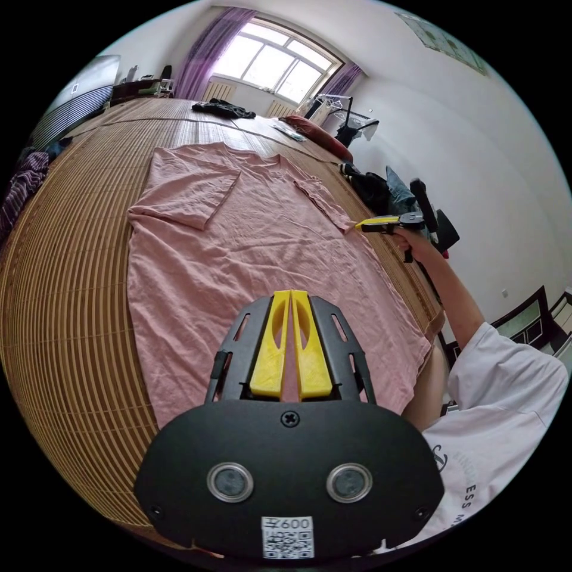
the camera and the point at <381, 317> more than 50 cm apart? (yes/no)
yes

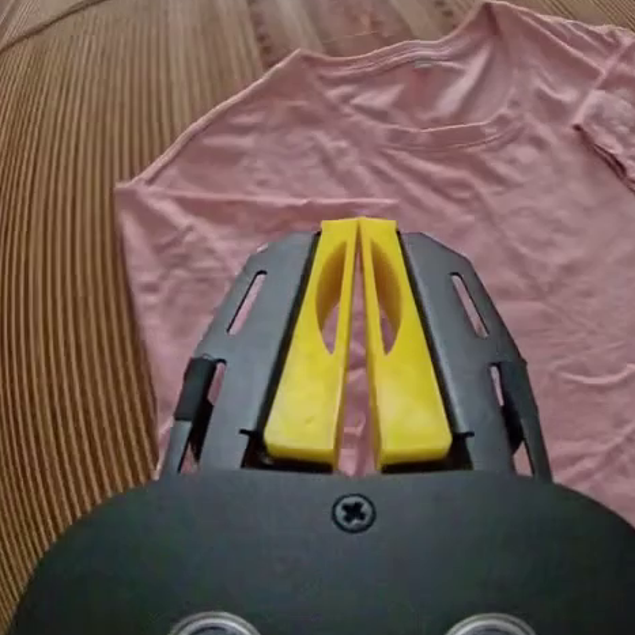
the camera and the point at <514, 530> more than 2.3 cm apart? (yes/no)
yes

